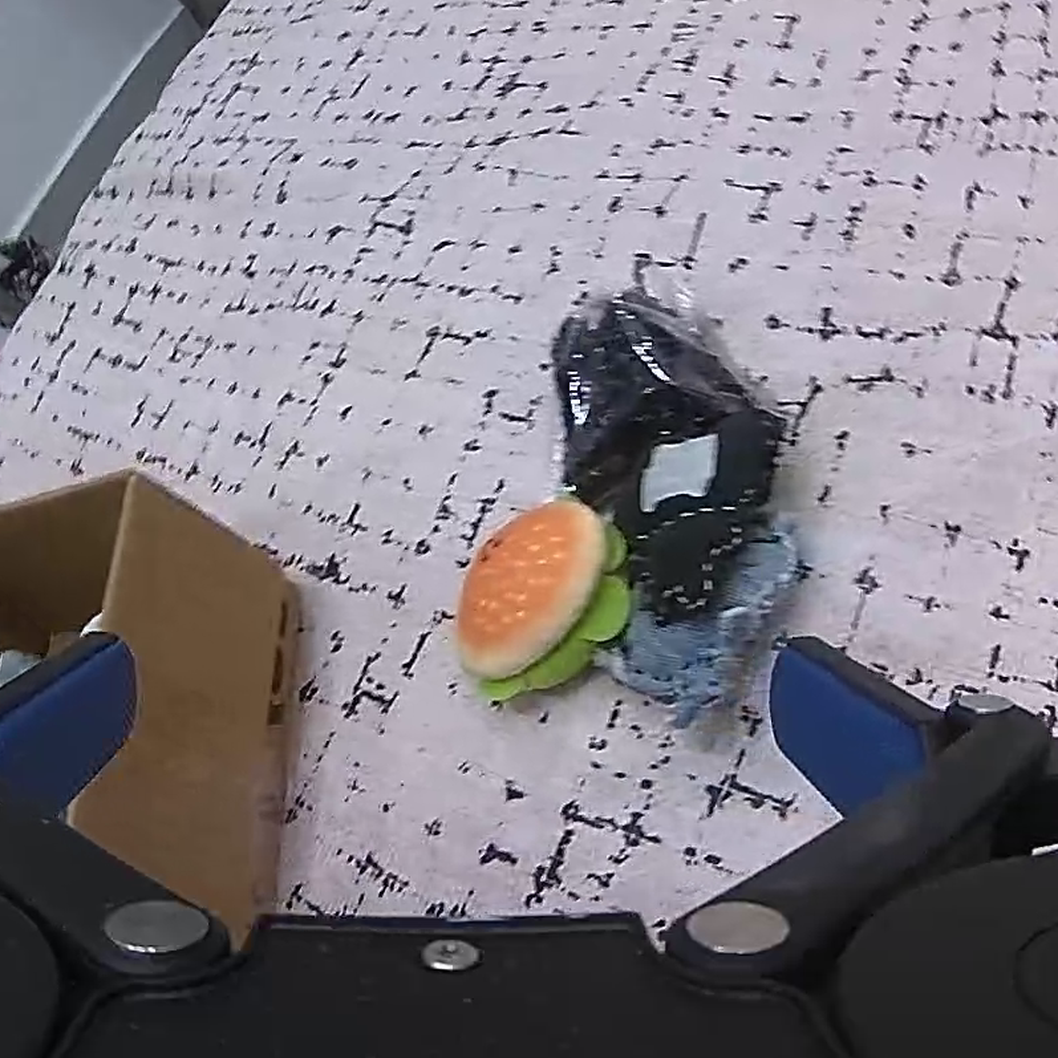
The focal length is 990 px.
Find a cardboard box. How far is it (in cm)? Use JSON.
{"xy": [203, 608], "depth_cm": 30.7}
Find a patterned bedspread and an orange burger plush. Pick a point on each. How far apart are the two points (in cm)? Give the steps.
Patterned bedspread: pixel (985, 100), depth ~ 32.3 cm
Orange burger plush: pixel (542, 596), depth ~ 27.2 cm
Gap across the image ~ 24.4 cm
Depth gap = 32.3 - 27.2 = 5.1 cm
Straight-line distance = sqrt(gap across the image**2 + depth gap**2) = sqrt(24.4**2 + 5.1**2) = 24.9 cm
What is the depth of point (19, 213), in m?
1.513
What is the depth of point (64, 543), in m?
0.345
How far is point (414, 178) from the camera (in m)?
0.459
